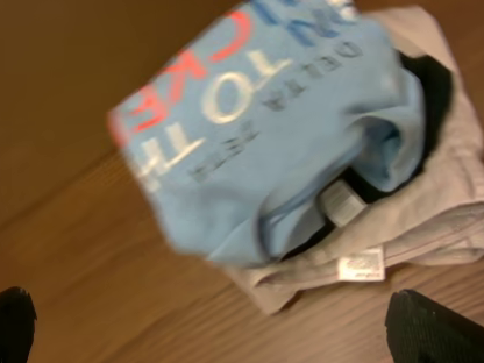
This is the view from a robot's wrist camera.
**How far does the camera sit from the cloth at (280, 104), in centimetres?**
25.5

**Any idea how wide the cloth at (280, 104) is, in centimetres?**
21.2

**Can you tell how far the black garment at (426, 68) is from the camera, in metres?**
0.296

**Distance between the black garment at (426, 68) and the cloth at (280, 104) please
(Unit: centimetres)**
13.4

